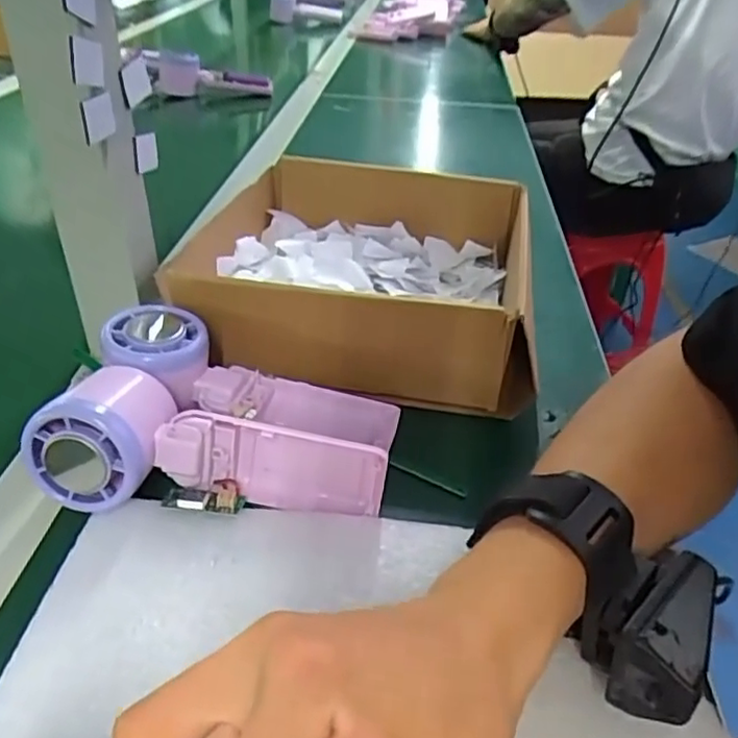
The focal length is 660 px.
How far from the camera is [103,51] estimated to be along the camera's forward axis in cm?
33.7

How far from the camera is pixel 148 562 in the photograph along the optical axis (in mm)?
294

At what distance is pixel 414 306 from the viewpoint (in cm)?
35.8

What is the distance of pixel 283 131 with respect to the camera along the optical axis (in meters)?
1.079

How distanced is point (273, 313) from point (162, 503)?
0.122 metres

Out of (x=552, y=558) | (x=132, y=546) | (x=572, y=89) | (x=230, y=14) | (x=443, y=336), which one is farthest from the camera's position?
(x=230, y=14)

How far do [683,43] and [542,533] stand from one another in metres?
1.161

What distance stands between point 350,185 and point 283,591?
1.155 ft

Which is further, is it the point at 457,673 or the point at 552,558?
the point at 552,558

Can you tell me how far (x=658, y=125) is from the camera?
1.159 m

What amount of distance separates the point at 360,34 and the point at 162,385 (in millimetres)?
1210

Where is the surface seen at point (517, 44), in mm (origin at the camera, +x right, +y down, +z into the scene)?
(271, -592, 1204)

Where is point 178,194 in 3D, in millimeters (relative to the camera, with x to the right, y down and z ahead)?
(-357, -327, 1237)

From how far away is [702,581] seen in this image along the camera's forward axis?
0.265m

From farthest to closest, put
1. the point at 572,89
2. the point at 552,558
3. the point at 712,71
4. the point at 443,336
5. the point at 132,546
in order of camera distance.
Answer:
the point at 572,89
the point at 712,71
the point at 443,336
the point at 132,546
the point at 552,558

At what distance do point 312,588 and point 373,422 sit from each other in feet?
0.375

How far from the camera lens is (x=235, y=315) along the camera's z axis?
0.383m

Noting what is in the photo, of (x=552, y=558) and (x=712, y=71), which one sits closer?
(x=552, y=558)

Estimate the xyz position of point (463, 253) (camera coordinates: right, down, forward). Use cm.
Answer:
(7.5, -9.2, 52.5)

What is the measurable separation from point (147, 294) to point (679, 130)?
3.604 ft

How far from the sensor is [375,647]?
186 millimetres

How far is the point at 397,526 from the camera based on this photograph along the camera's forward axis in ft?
1.029
